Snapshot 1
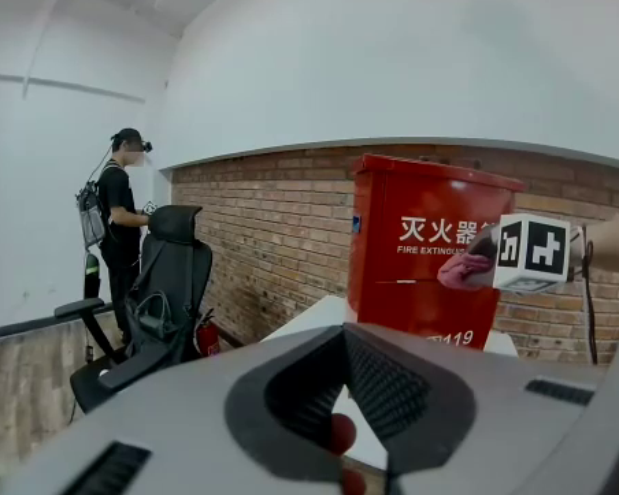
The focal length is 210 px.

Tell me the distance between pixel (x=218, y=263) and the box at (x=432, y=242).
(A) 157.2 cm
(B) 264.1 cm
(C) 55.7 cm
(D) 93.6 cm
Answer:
(A)
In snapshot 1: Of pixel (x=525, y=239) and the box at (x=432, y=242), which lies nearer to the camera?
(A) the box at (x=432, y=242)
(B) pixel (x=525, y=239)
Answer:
(B)
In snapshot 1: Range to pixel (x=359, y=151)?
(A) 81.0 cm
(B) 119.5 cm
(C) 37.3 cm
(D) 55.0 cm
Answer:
(A)
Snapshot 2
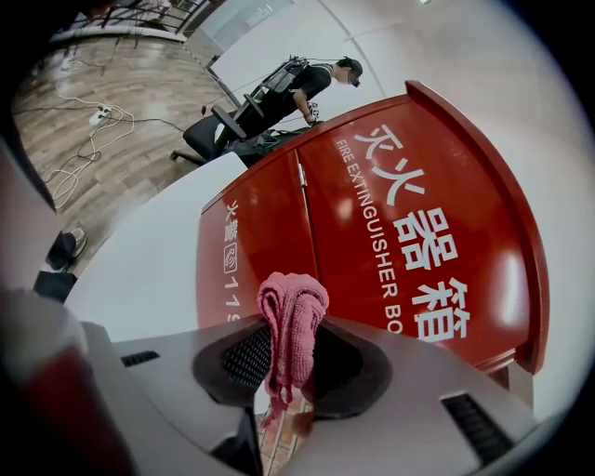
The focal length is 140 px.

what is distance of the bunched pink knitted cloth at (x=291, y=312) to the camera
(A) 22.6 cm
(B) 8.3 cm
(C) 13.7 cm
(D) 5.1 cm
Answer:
(B)
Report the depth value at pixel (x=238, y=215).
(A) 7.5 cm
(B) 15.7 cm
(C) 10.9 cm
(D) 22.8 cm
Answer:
(D)
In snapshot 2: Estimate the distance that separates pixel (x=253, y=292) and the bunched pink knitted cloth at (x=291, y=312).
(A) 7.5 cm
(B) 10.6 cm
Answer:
(B)
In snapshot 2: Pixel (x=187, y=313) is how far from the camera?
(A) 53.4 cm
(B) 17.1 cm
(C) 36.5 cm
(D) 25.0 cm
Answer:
(D)
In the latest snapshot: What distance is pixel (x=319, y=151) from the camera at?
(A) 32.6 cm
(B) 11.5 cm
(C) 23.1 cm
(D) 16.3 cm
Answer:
(D)
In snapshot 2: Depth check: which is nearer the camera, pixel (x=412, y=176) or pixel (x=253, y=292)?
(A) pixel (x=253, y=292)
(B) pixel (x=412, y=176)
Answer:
(B)
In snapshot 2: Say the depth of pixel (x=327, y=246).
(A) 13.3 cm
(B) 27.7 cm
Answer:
(A)
